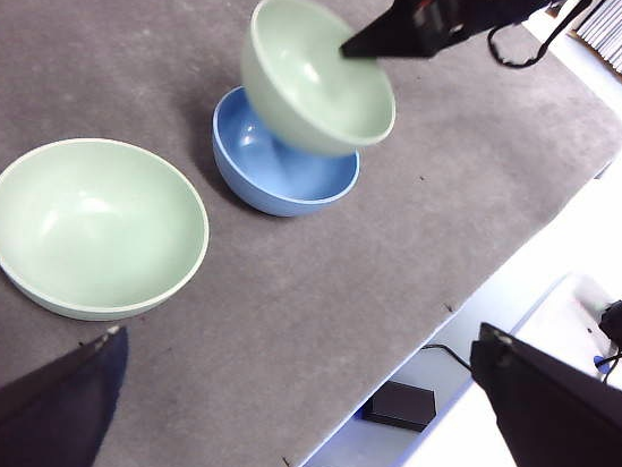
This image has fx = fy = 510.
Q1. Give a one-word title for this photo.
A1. Bowls

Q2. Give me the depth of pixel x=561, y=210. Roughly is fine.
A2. ~68 centimetres.

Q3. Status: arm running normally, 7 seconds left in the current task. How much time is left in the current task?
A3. 7 seconds

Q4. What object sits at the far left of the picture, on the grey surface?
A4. a pale green bowl

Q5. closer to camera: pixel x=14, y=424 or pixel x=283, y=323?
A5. Pixel x=14, y=424.

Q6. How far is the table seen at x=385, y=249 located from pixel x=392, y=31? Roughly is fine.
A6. ~20 centimetres.

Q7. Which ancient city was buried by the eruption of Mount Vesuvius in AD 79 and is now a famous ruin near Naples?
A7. Pompeii

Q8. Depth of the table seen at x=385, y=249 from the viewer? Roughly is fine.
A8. ~51 centimetres.

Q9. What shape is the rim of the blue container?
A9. round

